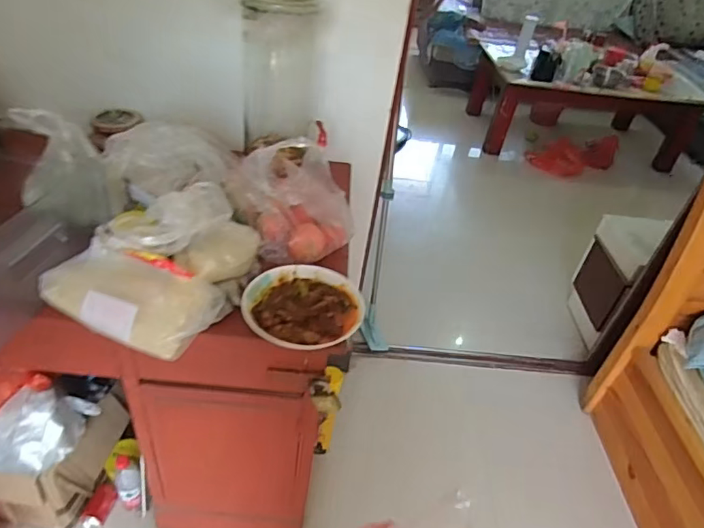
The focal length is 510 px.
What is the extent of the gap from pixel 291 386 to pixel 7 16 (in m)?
1.42

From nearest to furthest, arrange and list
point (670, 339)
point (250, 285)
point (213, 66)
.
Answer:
1. point (250, 285)
2. point (213, 66)
3. point (670, 339)

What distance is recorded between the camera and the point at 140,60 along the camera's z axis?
1467mm

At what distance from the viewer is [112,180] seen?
1.00m

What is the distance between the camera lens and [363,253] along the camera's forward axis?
5.262 feet

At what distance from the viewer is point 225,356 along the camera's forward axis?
0.91m

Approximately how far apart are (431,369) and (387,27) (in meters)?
1.23

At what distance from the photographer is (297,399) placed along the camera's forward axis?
0.98 m

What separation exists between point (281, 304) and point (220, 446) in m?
0.45

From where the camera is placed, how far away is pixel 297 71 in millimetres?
1196

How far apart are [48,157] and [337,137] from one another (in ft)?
2.21

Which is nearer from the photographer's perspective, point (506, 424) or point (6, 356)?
point (6, 356)

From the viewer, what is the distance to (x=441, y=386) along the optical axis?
1.95 meters

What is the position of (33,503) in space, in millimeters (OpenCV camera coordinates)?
(-837, 630, 1266)

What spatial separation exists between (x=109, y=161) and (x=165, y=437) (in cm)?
59.3

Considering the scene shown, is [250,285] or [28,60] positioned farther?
[28,60]

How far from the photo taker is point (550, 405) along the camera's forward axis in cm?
198.6

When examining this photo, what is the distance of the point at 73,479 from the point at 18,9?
4.372ft

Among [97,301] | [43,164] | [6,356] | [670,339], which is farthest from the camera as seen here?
[670,339]

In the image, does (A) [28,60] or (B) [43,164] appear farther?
(A) [28,60]

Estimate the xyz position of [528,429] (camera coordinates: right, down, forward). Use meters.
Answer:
(0.645, 0.615, 1.889)

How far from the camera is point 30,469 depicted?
1.07 m

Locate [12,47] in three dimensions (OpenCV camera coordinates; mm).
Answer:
(-1025, -648, 1529)
